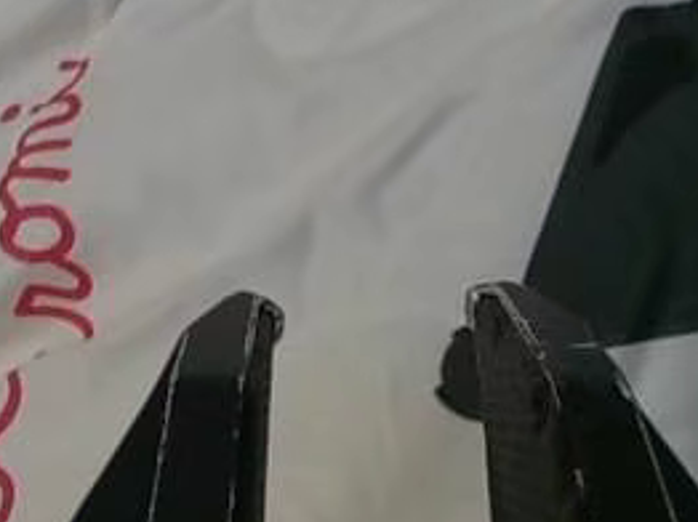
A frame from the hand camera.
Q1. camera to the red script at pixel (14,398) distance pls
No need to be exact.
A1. 26cm

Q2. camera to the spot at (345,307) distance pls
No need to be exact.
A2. 22cm

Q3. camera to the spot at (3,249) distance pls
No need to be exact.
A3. 27cm

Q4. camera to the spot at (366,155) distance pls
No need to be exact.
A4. 23cm

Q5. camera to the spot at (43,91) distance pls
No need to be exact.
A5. 28cm

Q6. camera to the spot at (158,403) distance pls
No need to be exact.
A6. 9cm

